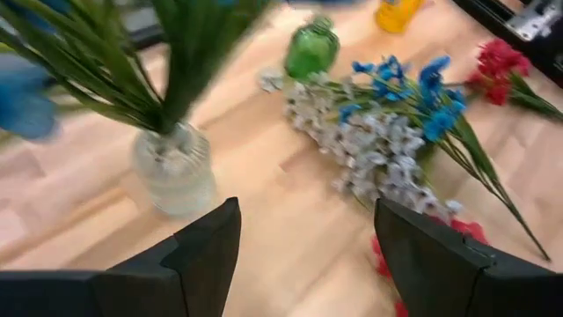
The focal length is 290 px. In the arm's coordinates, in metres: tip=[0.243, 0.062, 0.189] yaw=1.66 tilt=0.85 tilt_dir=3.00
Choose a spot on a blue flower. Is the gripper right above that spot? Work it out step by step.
Blue flower: at (348, 109)
Where the gripper would land: (244, 269)
Offset right in the image: about 0.121 m
Offset up in the image: about 0.197 m
Image right, in the arm's axes = (cos(yaw), sin(yaw)) = (cos(1.66), sin(1.66)) = (-0.089, 0.996)
Image up, in the arm's axes = (-sin(yaw), cos(yaw)) = (-0.996, -0.089)
Move = offset right * image right + offset up * image up = 0.121 * (-0.089, 0.996) + 0.197 * (-0.996, -0.089) = (-0.207, 0.103) m
New position = tip + move = (0.243, 0.062) + (-0.207, 0.103) = (0.036, 0.165) m
Distance to move = sqrt((-0.207)^2 + 0.103^2) = 0.231 m
Lined up (within 0.02 m)? 0.231 >= 0.02, so no
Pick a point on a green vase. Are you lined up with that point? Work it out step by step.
Green vase: at (315, 45)
Where the gripper would land: (244, 269)
Offset right in the image: about 0.067 m
Offset up in the image: about 0.265 m
Image right, in the arm's axes = (cos(yaw), sin(yaw)) = (cos(1.66), sin(1.66)) = (-0.089, 0.996)
Image up, in the arm's axes = (-sin(yaw), cos(yaw)) = (-0.996, -0.089)
Move = offset right * image right + offset up * image up = 0.067 * (-0.089, 0.996) + 0.265 * (-0.996, -0.089) = (-0.270, 0.043) m
New position = tip + move = (0.243, 0.062) + (-0.270, 0.043) = (-0.027, 0.105) m
Distance to move = sqrt((-0.270)^2 + 0.043^2) = 0.273 m
Lined up (within 0.02 m)? 0.273 >= 0.02, so no
